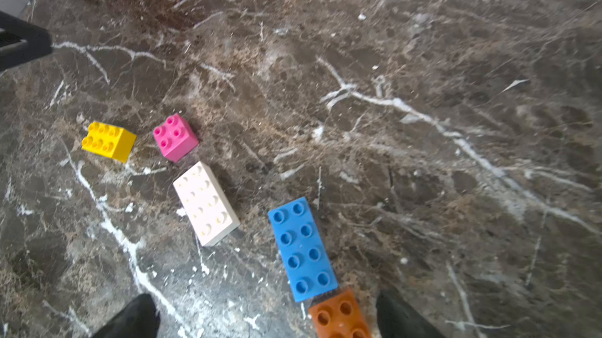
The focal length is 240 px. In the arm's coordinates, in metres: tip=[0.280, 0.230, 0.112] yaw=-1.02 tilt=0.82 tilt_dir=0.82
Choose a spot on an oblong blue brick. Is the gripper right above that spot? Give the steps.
Oblong blue brick: at (302, 249)
Where the gripper would land: (298, 285)
Offset right in the image ≈ 0.004 m
Offset up in the image ≈ 0.023 m
Image right, in the arm's axes = (cos(yaw), sin(yaw)) = (cos(-1.02), sin(-1.02)) = (0.523, -0.852)
Image up, in the arm's axes = (-sin(yaw), cos(yaw)) = (0.852, 0.523)
Move = offset right * image right + offset up * image up = 0.004 * (0.523, -0.852) + 0.023 * (0.852, 0.523) = (0.022, 0.009) m
Target = tip + move = (0.280, 0.230) + (0.022, 0.009) = (0.302, 0.239) m
Distance to move = sqrt(0.022^2 + 0.009^2) = 0.024 m
Lined up (within 0.02 m)? 0.024 >= 0.02, so no
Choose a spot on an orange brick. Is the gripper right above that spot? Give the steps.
Orange brick: at (340, 325)
Where the gripper would land: (298, 285)
Offset right in the image ≈ 0.028 m
Offset up in the image ≈ -0.022 m
Image right, in the arm's axes = (cos(yaw), sin(yaw)) = (cos(-1.02), sin(-1.02)) = (0.523, -0.852)
Image up, in the arm's axes = (-sin(yaw), cos(yaw)) = (0.852, 0.523)
Move = offset right * image right + offset up * image up = 0.028 * (0.523, -0.852) + (-0.022) * (0.852, 0.523) = (-0.004, -0.035) m
Target = tip + move = (0.280, 0.230) + (-0.004, -0.035) = (0.276, 0.195) m
Distance to move = sqrt((-0.004)^2 + (-0.035)^2) = 0.035 m
Lined up (within 0.02 m)? 0.035 >= 0.02, so no
